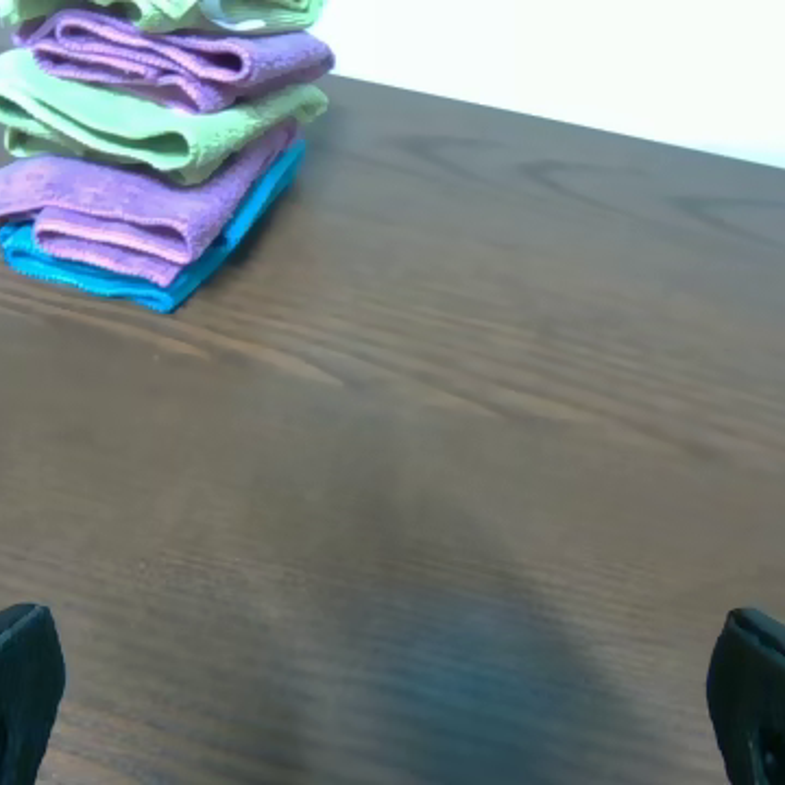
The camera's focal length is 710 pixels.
Question for the scene: gripper goes 10 cm ahead in its facing direction — is the purple cloth seen at [184, 68] still beyond it? Yes.
How far do I need to slide sideways to line up with the purple cloth seen at [184, 68] (cm)? Left by 8.8 cm.
In the wrist camera, up or down from the end effector centerline, how far is the purple cloth seen at [184, 68] (cm)? Up by 6.4 cm.
